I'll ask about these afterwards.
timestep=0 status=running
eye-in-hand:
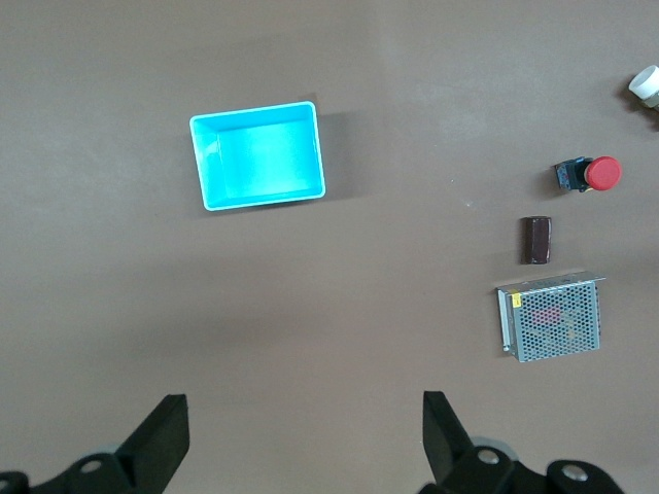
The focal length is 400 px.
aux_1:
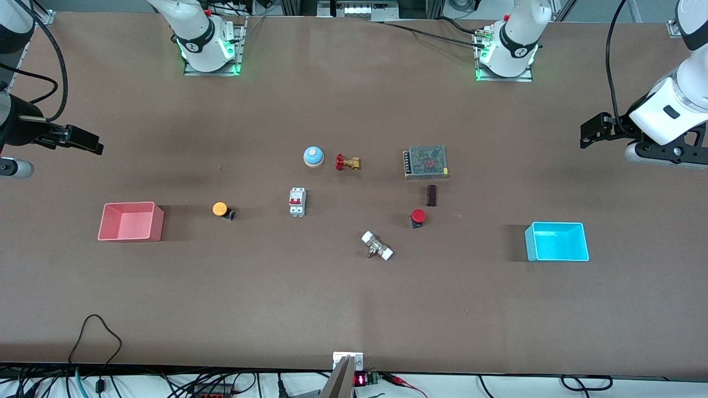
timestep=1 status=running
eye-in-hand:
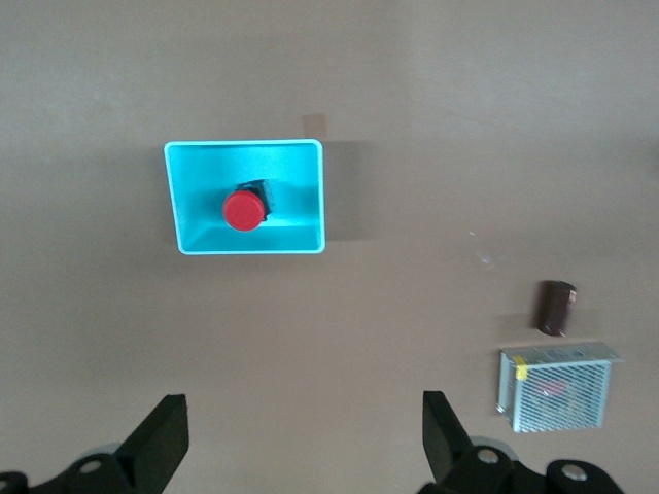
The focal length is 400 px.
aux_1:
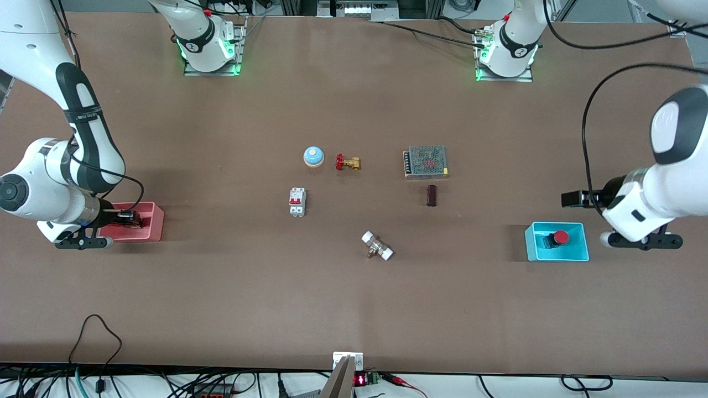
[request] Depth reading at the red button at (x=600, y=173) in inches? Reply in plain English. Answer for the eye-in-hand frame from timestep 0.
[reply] Looks like 17.8 inches.
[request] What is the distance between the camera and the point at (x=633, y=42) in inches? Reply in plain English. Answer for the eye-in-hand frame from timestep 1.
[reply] Roughly 15.4 inches from the viewpoint.
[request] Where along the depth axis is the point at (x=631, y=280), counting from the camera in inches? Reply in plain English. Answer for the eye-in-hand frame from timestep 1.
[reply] Somewhere near 18.6 inches.
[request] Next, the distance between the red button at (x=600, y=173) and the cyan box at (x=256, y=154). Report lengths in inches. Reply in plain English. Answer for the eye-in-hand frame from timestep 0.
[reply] Around 16.3 inches, point to point.
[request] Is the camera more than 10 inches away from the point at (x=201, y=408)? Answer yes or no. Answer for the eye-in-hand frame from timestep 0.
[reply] yes
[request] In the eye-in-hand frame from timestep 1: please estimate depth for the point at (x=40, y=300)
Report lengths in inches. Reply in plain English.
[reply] Close to 19.1 inches.
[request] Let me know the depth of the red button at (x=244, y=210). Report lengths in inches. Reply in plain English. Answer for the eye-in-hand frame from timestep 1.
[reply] Close to 14.6 inches.
